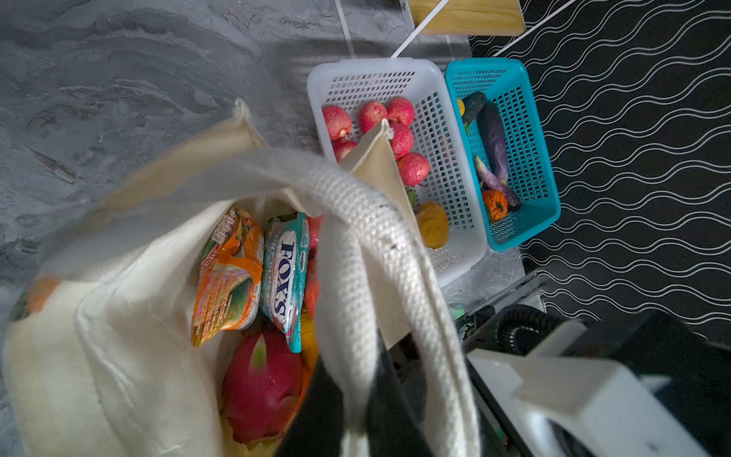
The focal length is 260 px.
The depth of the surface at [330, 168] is 7.8 centimetres.
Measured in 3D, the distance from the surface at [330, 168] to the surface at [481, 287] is 59.4 centimetres.
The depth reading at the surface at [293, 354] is 27.1 centimetres.
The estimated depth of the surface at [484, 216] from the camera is 47.6 centimetres.
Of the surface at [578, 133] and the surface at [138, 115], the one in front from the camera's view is the surface at [138, 115].
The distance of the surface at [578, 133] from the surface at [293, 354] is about 70.6 centimetres.
